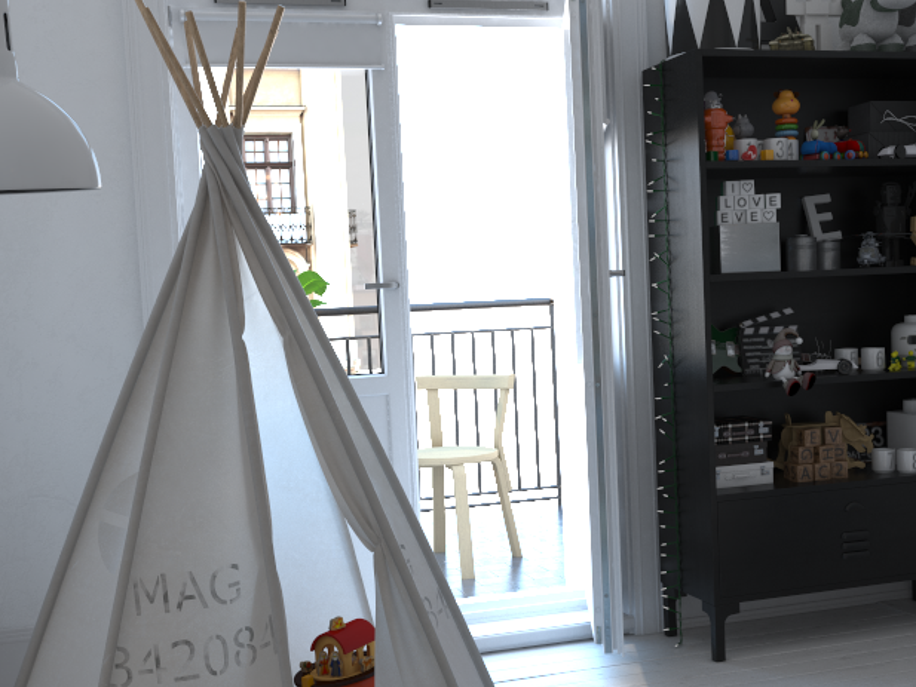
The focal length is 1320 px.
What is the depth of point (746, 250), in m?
3.662
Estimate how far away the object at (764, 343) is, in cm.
394.1
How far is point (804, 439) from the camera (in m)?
3.920
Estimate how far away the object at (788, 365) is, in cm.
366.4
